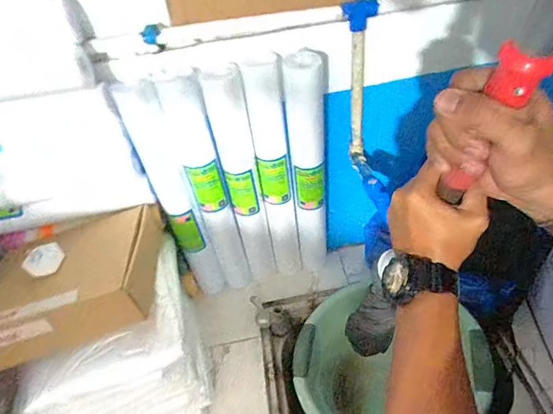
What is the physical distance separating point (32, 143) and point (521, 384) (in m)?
0.917

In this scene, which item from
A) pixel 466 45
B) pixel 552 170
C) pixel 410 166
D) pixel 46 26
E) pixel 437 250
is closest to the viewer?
pixel 552 170

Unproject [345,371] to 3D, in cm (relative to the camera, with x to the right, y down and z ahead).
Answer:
(14.8, 35.3, 86.9)

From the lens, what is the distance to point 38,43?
55.2 centimetres

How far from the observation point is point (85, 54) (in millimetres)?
594

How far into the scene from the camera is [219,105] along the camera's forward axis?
2.133ft

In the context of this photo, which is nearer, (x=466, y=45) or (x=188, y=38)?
(x=188, y=38)

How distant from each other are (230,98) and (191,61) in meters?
0.077

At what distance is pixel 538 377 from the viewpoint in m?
0.713

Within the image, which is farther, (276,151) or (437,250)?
(276,151)

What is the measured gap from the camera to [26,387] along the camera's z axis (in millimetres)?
622

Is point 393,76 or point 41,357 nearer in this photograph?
point 41,357

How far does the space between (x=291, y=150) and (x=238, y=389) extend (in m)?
0.458

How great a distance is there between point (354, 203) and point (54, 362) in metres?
0.638

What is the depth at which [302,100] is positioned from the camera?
64.4 cm

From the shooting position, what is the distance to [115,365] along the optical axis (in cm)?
61.7

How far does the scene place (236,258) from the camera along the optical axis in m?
0.905

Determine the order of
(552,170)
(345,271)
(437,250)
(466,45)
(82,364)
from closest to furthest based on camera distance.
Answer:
(552,170) → (437,250) → (82,364) → (466,45) → (345,271)

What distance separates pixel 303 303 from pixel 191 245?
0.896 feet

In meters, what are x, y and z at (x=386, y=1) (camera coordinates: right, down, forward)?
(0.168, -0.314, 0.615)

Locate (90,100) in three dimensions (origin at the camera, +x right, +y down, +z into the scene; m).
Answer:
(-0.272, -0.157, 0.613)

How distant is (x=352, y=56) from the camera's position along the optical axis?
0.661 m

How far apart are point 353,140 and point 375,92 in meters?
0.094
